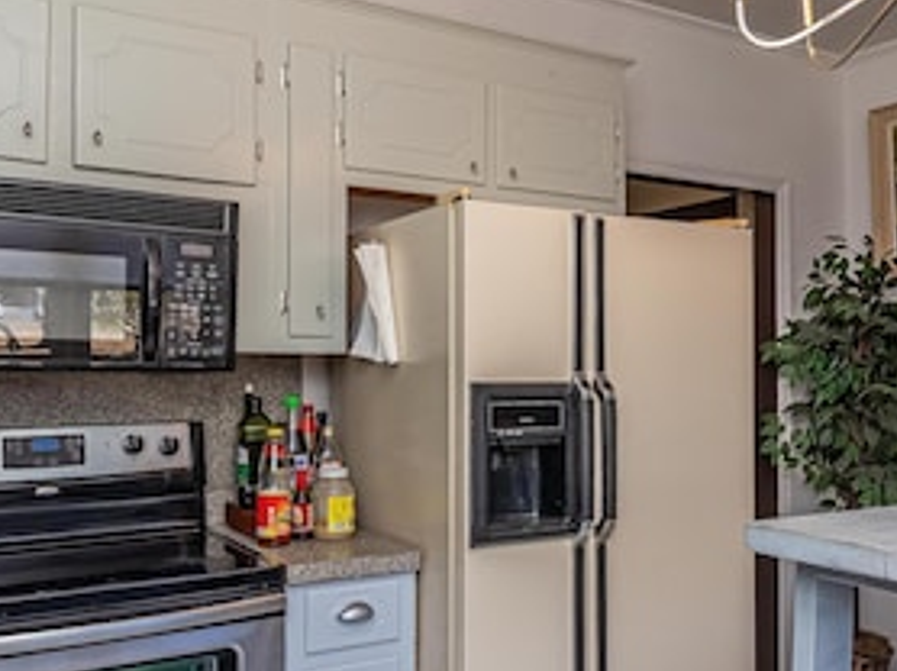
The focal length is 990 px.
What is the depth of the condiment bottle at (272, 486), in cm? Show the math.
Edges: (273, 429), (272, 545)
Actual size: about 27.8 cm
Size in the image = sqrt((273 - 272)^2 + (545 - 429)^2) = 116 px
Depth = focal length * actual size / size in the image = 990 * 27.8 / 116 = 237.3 cm
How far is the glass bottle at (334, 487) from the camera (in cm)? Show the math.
Edges: (331, 422), (336, 539)
Actual size: about 29.0 cm
Size in the image = sqrt((336 - 331)^2 + (539 - 422)^2) = 117 px
Depth = focal length * actual size / size in the image = 990 * 29.0 / 117 = 245.4 cm
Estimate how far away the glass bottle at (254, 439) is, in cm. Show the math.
Edges: (261, 395), (241, 507)
Actual size: about 29.4 cm
Size in the image = sqrt((261 - 241)^2 + (507 - 395)^2) = 114 px
Depth = focal length * actual size / size in the image = 990 * 29.4 / 114 = 255.3 cm
